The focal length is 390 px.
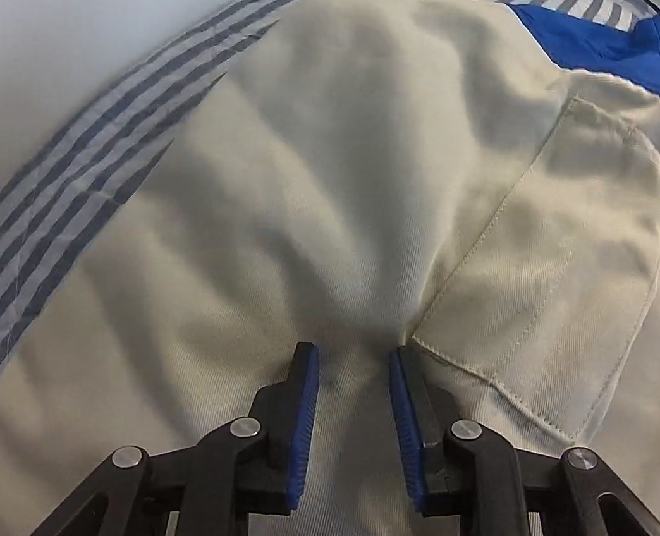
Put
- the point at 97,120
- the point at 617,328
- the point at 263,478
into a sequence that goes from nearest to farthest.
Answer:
the point at 263,478 → the point at 617,328 → the point at 97,120

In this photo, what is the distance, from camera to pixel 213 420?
96 millimetres

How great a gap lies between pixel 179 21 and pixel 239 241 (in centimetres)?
23.2

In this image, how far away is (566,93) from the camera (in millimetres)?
126

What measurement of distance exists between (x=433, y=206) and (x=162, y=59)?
0.730 ft

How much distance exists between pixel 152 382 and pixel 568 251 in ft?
0.426

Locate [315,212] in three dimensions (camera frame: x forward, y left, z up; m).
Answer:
(0.111, 0.004, 0.016)

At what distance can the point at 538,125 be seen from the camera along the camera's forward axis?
12.5 cm

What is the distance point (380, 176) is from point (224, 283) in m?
0.056

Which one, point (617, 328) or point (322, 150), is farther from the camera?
point (322, 150)

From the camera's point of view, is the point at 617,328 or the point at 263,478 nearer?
the point at 263,478

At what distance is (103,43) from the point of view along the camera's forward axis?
0.201 meters

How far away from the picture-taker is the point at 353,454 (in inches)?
3.84

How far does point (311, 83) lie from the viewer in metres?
0.125

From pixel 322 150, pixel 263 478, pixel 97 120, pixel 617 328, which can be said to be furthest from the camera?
pixel 97 120

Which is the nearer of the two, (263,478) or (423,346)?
(263,478)

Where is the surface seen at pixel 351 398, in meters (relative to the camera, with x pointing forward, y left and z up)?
(0.102, -0.006, -0.036)

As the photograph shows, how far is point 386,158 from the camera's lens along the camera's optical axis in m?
0.114

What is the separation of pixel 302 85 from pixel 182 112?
0.101 meters

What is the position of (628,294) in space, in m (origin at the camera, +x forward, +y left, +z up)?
(0.092, -0.089, -0.009)

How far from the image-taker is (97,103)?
0.699 ft

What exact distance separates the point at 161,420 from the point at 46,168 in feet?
0.636

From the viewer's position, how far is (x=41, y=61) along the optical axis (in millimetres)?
173
